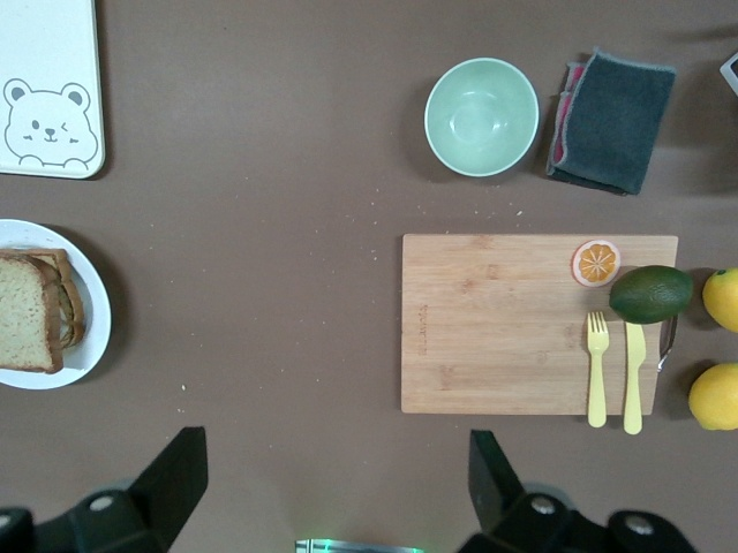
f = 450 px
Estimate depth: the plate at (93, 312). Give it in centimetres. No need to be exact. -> 57
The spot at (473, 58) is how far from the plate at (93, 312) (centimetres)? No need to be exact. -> 56
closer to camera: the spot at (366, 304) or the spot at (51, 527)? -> spot at (51, 527)
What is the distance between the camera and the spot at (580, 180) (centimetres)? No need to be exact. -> 53
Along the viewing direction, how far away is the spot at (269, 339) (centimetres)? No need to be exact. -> 60
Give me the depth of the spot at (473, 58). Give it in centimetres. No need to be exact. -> 51
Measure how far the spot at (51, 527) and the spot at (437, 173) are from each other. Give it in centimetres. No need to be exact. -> 49
